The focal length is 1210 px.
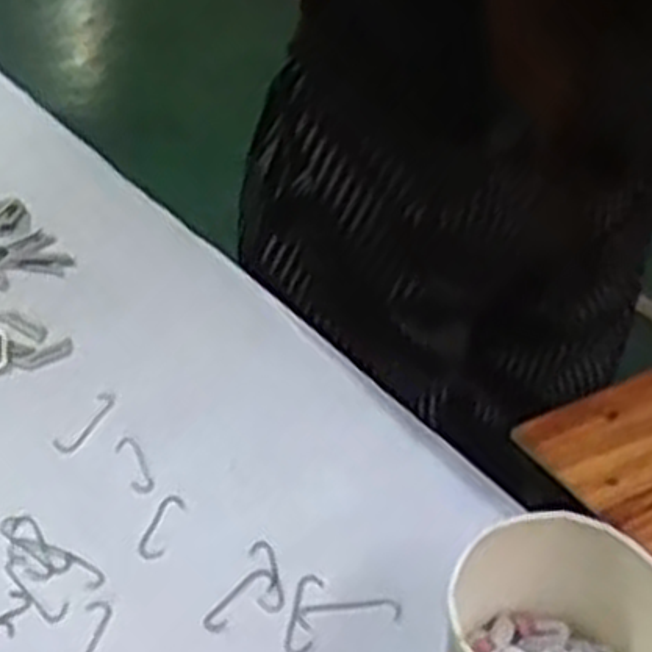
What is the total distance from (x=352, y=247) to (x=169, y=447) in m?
0.359

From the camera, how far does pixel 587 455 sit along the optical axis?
87.8cm

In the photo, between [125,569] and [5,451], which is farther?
[5,451]

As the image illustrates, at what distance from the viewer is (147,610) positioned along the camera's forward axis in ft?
1.761

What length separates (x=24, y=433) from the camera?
0.623 m

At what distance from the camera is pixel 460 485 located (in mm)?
603

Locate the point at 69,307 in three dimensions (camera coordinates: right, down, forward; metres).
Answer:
(-0.150, -0.011, 0.705)

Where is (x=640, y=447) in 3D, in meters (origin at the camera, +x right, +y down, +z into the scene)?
(0.232, 0.090, 0.902)

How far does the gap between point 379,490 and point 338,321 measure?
16.37 inches

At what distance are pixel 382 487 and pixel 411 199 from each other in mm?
320

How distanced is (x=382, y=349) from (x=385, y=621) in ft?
1.603

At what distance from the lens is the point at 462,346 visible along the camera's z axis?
3.315ft

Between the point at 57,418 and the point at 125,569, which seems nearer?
the point at 125,569

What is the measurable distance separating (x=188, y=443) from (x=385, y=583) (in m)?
0.131

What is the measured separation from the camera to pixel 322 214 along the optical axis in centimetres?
92.7

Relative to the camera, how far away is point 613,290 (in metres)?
0.989

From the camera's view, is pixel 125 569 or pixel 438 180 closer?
pixel 125 569

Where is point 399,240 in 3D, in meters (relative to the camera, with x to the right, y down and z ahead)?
(0.055, -0.065, 0.912)

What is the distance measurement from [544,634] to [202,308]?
285 mm

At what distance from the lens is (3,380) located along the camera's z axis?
654mm

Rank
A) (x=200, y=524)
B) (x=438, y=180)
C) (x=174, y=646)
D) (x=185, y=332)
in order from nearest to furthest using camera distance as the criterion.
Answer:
(x=174, y=646)
(x=200, y=524)
(x=185, y=332)
(x=438, y=180)

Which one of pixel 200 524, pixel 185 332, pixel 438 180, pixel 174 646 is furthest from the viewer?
pixel 438 180

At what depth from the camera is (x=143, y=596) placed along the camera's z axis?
543 mm
